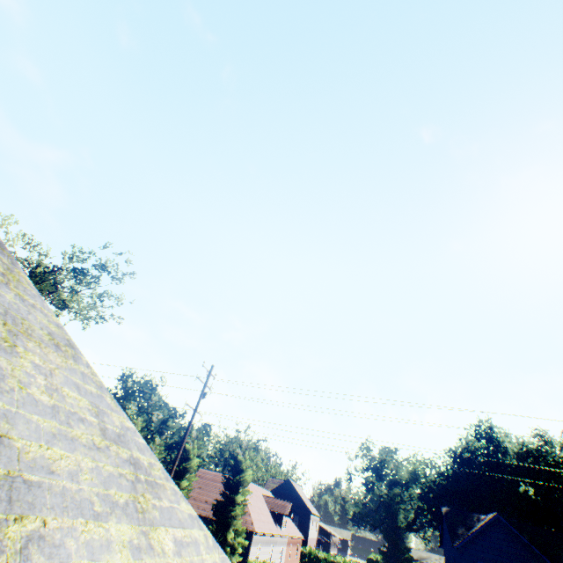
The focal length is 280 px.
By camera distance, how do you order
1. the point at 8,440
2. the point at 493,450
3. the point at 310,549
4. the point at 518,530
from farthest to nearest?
the point at 493,450, the point at 310,549, the point at 518,530, the point at 8,440

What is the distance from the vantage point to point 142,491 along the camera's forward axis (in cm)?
373

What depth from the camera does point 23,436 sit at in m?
2.67

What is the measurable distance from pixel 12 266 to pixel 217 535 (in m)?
31.0

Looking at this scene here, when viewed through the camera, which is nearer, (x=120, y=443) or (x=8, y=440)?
(x=8, y=440)

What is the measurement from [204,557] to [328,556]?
58.4m

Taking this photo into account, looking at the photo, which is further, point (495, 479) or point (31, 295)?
point (495, 479)

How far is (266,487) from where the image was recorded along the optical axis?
58281mm

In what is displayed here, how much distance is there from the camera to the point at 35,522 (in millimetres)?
2229

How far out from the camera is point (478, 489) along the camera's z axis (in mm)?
49031

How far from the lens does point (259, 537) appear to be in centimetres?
2906

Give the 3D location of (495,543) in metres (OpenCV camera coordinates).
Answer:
(26.04, 31.81, 34.22)

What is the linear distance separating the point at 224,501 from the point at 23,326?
31241mm

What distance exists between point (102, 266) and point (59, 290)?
3614mm

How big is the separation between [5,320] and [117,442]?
7.17 feet

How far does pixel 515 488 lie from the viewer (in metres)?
42.6

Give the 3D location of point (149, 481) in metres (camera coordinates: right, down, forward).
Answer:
(-1.90, 2.87, 4.03)

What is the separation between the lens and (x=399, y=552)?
6675cm

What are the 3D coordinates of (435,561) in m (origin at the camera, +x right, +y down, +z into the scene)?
(34.02, 61.74, 62.03)

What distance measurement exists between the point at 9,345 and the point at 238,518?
106 feet

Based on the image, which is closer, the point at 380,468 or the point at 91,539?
the point at 91,539

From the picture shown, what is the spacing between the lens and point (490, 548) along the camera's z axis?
34.0 m

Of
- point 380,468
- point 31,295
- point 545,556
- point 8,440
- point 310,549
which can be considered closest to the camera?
point 8,440
